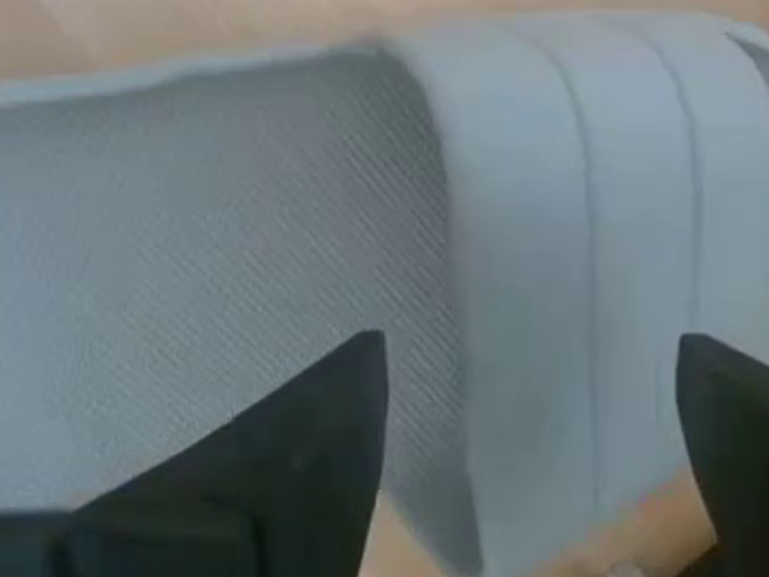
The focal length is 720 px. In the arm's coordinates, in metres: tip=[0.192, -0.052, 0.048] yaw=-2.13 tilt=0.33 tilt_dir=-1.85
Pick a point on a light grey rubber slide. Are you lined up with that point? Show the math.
Light grey rubber slide: at (547, 189)
Where the gripper would land: (519, 345)
Offset right in the image ≈ 0.003 m
Offset up in the image ≈ 0.027 m
Image right, in the arm's axes = (cos(yaw), sin(yaw)) = (cos(-2.13), sin(-2.13)) = (-0.531, -0.848)
Image up, in the arm's axes = (-sin(yaw), cos(yaw)) = (0.848, -0.531)
Move = offset right * image right + offset up * image up = 0.003 * (-0.531, -0.848) + 0.027 * (0.848, -0.531) = (0.021, -0.017) m
Goal = tip + move = (0.192, -0.052) + (0.021, -0.017) = (0.213, -0.069) m
Distance to move = sqrt(0.021^2 + (-0.017)^2) = 0.027 m
Lined up (within 0.02 m)? 0.027 >= 0.02, so no
